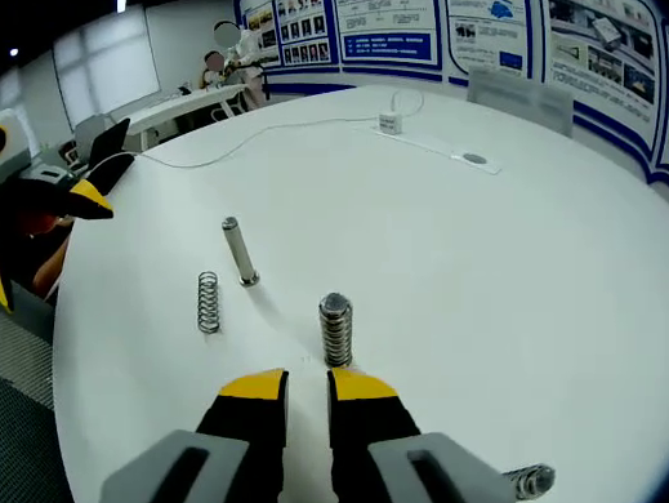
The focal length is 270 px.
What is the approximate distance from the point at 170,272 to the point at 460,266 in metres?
0.258

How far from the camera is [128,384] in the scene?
0.133m

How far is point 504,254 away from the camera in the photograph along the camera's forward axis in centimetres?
21.7

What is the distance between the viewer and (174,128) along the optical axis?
3017 millimetres

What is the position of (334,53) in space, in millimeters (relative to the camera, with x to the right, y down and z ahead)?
(51, -2184, 2432)

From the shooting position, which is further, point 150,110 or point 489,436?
point 150,110

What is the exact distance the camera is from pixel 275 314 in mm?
186

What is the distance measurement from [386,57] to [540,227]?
2.551 m

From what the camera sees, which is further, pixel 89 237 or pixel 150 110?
pixel 150 110

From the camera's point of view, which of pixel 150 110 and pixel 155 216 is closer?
pixel 155 216

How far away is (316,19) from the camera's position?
2.262 meters

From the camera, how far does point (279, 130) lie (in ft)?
1.753

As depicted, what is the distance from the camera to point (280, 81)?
133.97 inches

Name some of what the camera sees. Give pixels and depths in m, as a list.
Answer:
- sprung pin [337,328]: 0.124 m

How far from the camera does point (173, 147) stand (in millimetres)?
553

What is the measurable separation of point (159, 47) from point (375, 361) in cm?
483.9

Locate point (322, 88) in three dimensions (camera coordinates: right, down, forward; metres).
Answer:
(-0.105, -1.995, 2.902)

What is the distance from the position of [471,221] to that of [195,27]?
16.223ft
